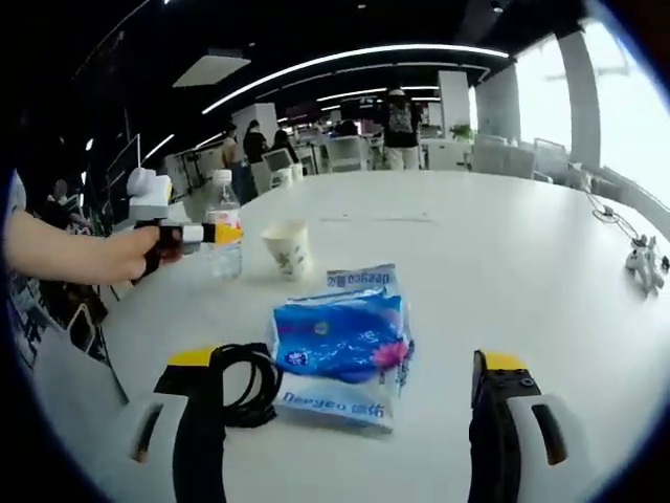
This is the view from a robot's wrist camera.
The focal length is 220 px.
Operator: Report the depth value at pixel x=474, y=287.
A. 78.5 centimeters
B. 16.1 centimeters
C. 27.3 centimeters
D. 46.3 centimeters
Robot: C.
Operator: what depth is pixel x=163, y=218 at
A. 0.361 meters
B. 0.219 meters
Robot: B.
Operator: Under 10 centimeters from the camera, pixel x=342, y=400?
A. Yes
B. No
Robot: B.
